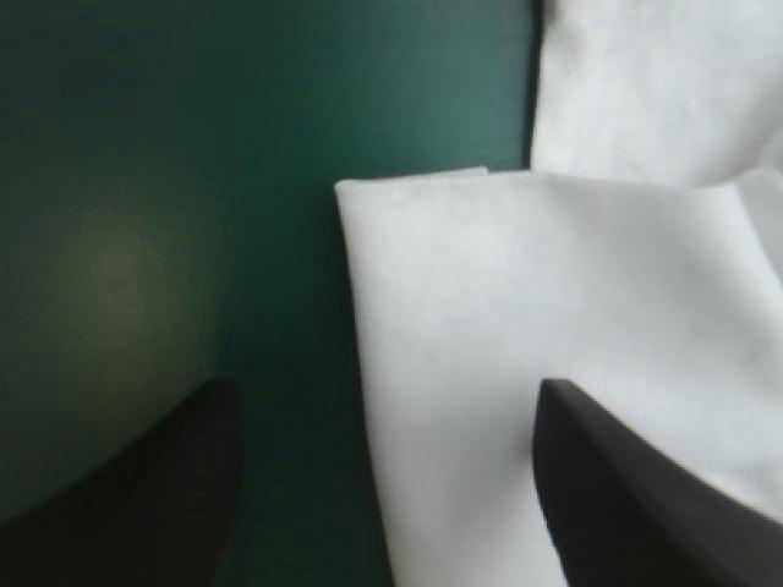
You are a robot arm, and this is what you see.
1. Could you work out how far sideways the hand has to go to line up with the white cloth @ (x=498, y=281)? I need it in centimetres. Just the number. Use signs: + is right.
2.5
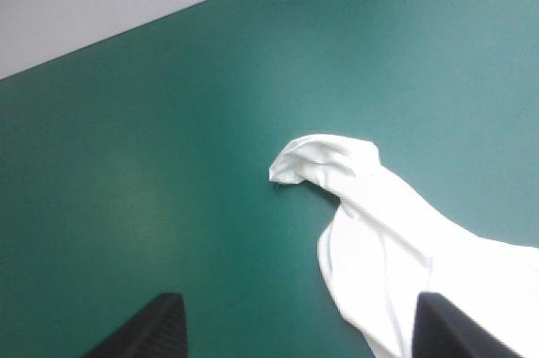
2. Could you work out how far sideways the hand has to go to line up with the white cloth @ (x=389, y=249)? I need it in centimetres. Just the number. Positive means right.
7.9
